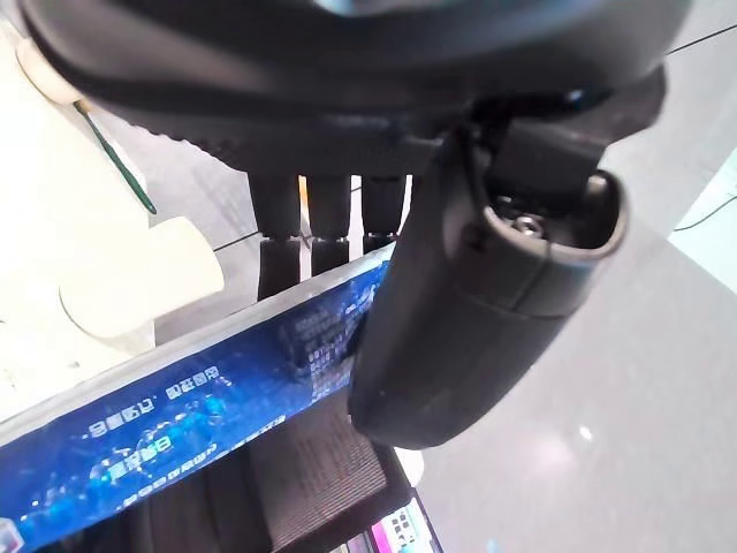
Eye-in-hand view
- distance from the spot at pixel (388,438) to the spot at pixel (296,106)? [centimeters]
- 7.2 centimeters
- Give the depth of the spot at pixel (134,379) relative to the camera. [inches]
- 3.1 inches
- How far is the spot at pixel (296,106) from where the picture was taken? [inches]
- 1.9 inches
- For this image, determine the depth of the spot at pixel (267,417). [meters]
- 0.097 meters
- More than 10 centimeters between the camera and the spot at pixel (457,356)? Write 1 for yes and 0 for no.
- 0
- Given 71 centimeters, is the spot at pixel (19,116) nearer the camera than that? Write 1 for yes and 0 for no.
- 1
